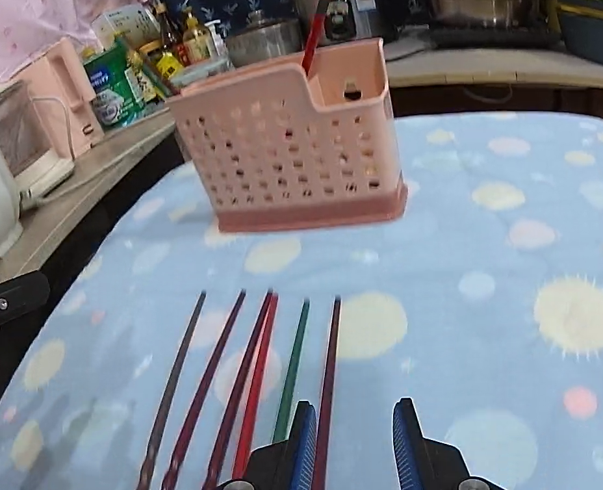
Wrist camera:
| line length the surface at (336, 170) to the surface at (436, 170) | 12.3 cm |
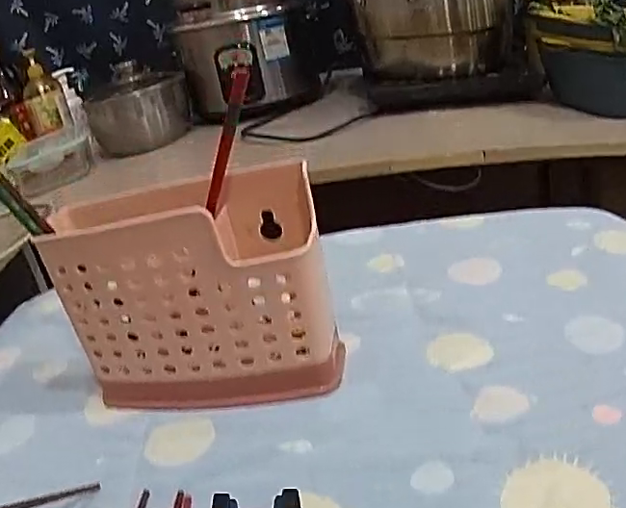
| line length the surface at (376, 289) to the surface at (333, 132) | 40.5 cm |
